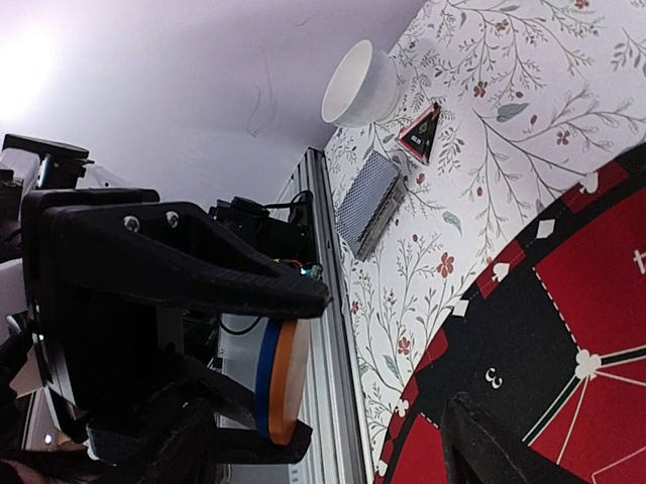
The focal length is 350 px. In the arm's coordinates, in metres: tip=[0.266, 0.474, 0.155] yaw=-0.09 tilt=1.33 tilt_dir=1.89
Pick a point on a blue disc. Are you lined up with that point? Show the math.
Blue disc: at (273, 332)
Spot straight below the gripper: (329, 416)
Gap right in the picture ~ 0.009 m, after correcting for the viewing angle (in raw pixels, the point is left of the landing spot)
Gap up in the picture ~ 0.019 m
Picture right, in the arm's axes = (cos(yaw), sin(yaw)) = (cos(-0.09), sin(-0.09)) = (0.996, -0.090)
Picture up, in the arm's axes = (-sin(yaw), cos(yaw)) = (0.090, 0.996)
Move = gap right * picture right + gap up * picture up = 0.009 * (0.996, -0.090) + 0.019 * (0.090, 0.996) = (0.011, 0.018) m
New position = tip + move = (0.266, 0.474) + (0.011, 0.018) = (0.277, 0.492) m
Length of the move = sqrt(0.011**2 + 0.018**2) = 0.021 m
Lined up (within 0.02 m)? 0.021 >= 0.02, so no
